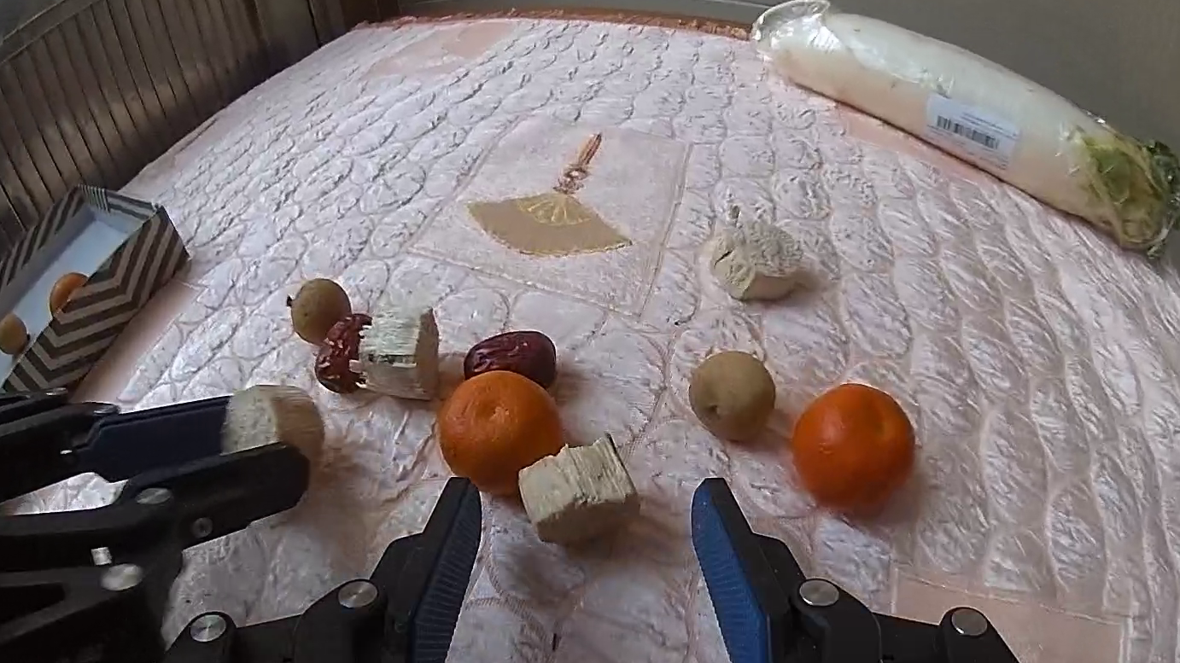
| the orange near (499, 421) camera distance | 5.0 in |
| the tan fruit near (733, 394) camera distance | 5.3 in |
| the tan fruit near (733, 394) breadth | 0.9 in |
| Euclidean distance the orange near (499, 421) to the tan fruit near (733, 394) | 2.4 in |
